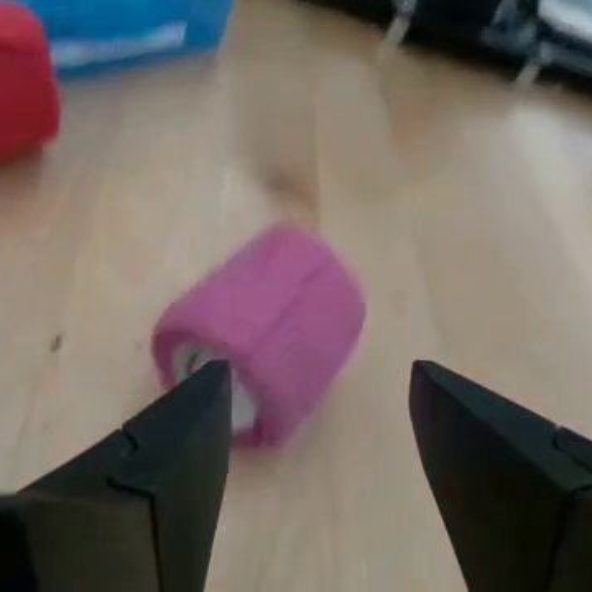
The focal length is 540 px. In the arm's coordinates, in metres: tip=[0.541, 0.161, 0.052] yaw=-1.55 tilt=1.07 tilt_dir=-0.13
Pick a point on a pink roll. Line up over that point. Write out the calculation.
Pink roll: pixel (259, 329)
Where the gripper would land: (255, 487)
Offset right in the image ≈ -0.012 m
Offset up in the image ≈ 0.022 m
Image right, in the arm's axes = (cos(yaw), sin(yaw)) = (cos(-1.55), sin(-1.55)) = (0.021, -1.000)
Image up, in the arm's axes = (-sin(yaw), cos(yaw)) = (1.000, 0.021)
Move = offset right * image right + offset up * image up = -0.012 * (0.021, -1.000) + 0.022 * (1.000, 0.021) = (0.022, 0.012) m
Goal = tip + move = (0.541, 0.161) + (0.022, 0.012) = (0.563, 0.173) m
Distance to move = sqrt(0.022^2 + 0.012^2) = 0.025 m
Lined up before moving (within 0.02 m)? 0.025 >= 0.02, so no
